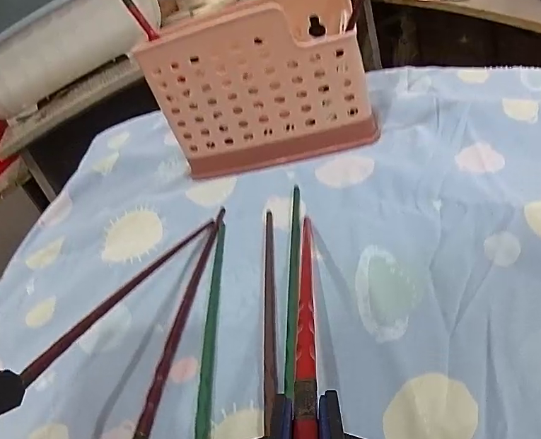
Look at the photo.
**Question:** The point at (207, 329) from the point at (406, 20), distance?
A) 858.5 cm B) 410.5 cm C) 93.8 cm D) 196.3 cm
**Answer:** C)

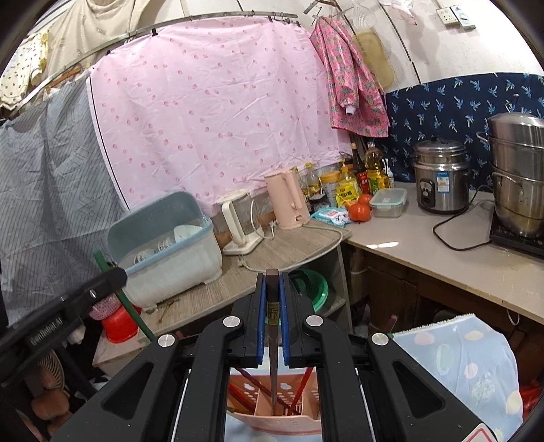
**Question:** The point at (362, 166) from the point at (156, 245), distance?
A) 205.4 cm B) 103.7 cm
**Answer:** B)

